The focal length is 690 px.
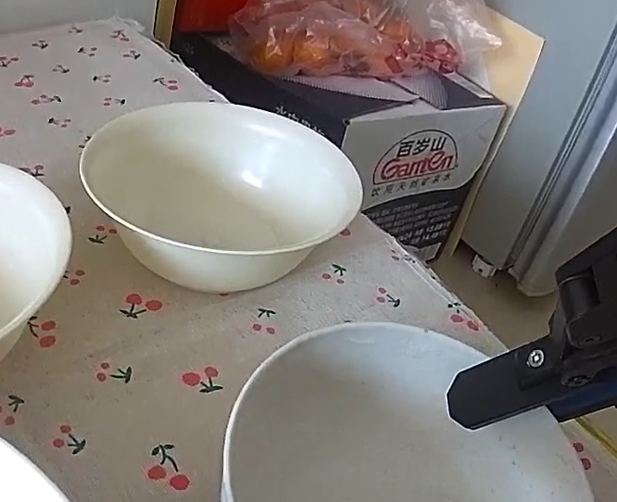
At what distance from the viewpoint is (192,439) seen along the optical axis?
217mm

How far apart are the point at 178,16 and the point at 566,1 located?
0.40m

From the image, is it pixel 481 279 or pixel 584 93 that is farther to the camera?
pixel 481 279

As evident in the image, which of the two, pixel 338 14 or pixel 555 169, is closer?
pixel 338 14

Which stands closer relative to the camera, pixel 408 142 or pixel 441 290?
pixel 441 290

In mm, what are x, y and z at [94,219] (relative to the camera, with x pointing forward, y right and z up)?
(294, -94, 16)

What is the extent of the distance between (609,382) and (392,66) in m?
0.54

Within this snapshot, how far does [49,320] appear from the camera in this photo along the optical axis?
0.799ft

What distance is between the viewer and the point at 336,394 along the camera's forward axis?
184 mm

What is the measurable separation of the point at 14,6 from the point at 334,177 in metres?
0.30

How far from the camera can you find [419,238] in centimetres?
79.5

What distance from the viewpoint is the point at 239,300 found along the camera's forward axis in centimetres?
27.2

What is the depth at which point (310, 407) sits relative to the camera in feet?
0.58

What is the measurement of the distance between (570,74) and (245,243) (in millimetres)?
535

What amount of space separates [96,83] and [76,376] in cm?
23.3

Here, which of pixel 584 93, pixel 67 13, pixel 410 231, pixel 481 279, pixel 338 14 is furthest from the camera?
pixel 481 279

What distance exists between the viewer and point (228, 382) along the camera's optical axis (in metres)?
0.24

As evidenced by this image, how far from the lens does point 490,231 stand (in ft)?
2.71

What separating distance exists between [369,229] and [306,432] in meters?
0.17

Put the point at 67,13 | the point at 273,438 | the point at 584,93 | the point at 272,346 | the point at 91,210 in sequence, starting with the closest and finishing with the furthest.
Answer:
1. the point at 273,438
2. the point at 272,346
3. the point at 91,210
4. the point at 67,13
5. the point at 584,93

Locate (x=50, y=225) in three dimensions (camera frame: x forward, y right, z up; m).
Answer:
(0.222, -0.086, 0.011)

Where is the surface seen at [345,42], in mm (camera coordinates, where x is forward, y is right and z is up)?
(623, 35, 196)

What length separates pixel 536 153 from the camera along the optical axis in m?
0.75
